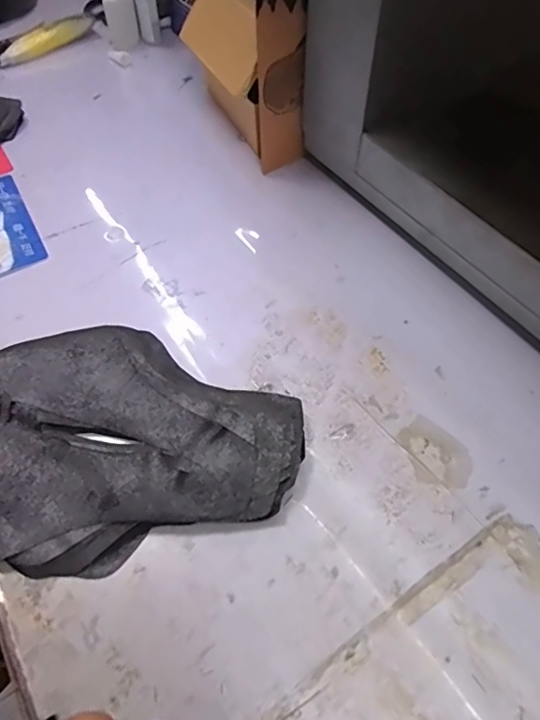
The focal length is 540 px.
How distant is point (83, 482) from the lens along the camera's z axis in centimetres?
40.7

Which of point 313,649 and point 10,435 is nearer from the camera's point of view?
point 313,649

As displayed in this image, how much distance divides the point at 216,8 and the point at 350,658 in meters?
0.70

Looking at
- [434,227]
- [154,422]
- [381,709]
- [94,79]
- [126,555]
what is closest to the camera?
[381,709]

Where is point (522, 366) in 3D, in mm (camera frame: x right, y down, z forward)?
(221, 3, 486)

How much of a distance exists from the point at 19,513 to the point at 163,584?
0.12 m

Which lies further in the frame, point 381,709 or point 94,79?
point 94,79

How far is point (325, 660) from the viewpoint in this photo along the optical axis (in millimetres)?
364

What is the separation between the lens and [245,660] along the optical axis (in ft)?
1.19

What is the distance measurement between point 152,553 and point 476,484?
0.25m

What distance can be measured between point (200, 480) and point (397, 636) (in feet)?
0.54

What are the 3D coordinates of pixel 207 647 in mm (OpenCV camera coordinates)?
(-41, 184, 367)

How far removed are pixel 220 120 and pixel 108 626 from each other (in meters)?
0.58

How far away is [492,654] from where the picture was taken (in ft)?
1.21

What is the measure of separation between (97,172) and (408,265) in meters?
0.39

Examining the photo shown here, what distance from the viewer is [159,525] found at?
402 mm

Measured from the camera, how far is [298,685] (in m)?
0.36

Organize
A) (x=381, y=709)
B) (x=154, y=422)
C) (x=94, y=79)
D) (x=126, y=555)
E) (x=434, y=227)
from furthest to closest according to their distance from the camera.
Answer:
(x=94, y=79), (x=434, y=227), (x=154, y=422), (x=126, y=555), (x=381, y=709)

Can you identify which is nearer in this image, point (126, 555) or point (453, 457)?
point (126, 555)

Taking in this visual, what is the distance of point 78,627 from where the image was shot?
0.37 metres

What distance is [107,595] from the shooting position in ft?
1.25

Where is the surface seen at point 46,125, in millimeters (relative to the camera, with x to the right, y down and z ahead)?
(-297, -311, 675)

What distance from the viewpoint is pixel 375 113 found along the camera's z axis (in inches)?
19.49
